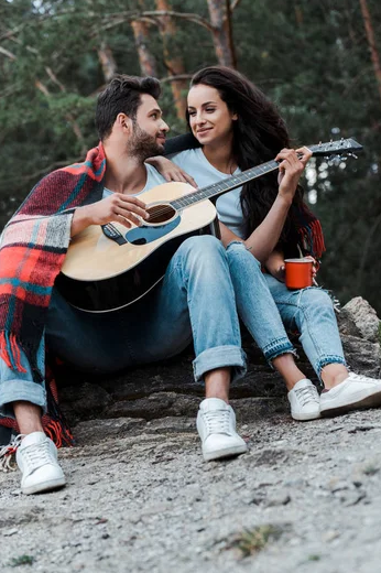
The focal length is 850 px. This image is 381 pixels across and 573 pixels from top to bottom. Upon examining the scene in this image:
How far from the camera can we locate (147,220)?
11.9 ft

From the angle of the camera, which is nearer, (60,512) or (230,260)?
(60,512)

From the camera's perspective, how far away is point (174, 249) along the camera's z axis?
3.50 meters

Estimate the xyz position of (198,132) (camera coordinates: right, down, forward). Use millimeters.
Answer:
(40, -752, 4180)

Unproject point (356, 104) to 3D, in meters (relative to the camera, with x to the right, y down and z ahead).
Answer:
(2.52, -2.77, 13.03)

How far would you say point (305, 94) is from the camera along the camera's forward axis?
12535mm

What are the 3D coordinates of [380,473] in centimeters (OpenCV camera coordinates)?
(54, 53, 241)

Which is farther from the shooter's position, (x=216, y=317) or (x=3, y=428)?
(x=3, y=428)

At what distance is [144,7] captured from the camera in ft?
38.8

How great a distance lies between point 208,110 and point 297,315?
3.89 ft

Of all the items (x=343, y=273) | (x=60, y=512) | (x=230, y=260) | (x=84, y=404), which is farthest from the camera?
(x=343, y=273)

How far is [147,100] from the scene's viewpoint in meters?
4.01

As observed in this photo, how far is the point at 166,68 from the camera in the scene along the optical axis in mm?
13069

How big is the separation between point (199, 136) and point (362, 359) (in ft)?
4.45

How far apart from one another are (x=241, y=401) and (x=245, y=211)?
90cm

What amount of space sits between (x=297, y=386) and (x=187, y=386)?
76 cm

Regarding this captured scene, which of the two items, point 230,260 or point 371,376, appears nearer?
point 230,260

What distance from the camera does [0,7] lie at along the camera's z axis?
37.5ft

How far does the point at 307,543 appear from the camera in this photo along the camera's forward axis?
2.05m

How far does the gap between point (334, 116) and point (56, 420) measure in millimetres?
9836

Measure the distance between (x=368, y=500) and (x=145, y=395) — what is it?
6.34ft

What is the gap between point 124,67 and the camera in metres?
15.3

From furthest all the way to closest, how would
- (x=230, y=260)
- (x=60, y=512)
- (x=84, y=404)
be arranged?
1. (x=84, y=404)
2. (x=230, y=260)
3. (x=60, y=512)
